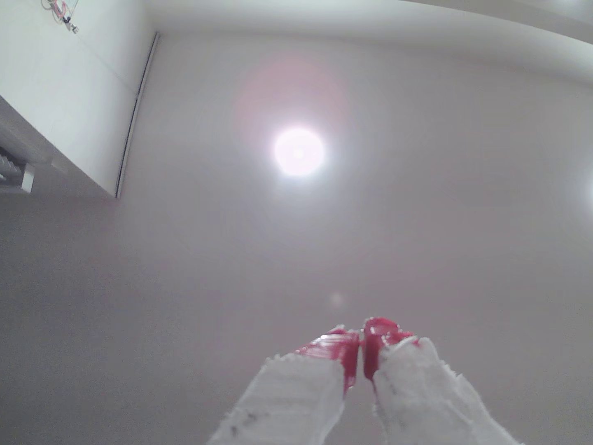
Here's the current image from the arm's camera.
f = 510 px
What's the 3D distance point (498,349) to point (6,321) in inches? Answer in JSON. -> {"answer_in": 36.3}
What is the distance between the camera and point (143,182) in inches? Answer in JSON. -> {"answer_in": 34.7}
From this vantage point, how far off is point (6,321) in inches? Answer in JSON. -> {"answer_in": 32.4}
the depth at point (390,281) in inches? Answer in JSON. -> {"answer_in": 32.6}
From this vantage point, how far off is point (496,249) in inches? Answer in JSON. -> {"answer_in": 33.1}
